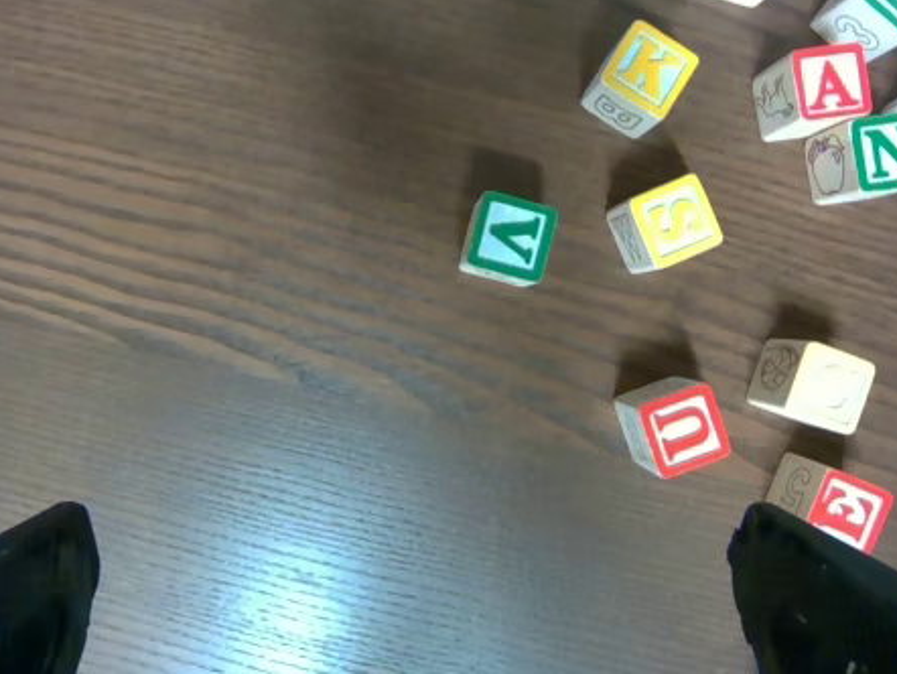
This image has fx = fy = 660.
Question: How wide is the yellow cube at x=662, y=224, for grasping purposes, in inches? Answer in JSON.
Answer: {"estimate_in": 1.5}

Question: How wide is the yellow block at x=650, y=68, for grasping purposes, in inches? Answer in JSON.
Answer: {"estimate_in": 1.2}

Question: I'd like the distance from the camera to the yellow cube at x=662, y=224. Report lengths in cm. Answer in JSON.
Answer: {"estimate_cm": 25.8}

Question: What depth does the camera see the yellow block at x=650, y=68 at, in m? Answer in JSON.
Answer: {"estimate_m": 0.259}

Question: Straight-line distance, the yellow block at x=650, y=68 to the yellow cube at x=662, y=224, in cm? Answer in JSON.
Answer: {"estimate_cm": 6.2}

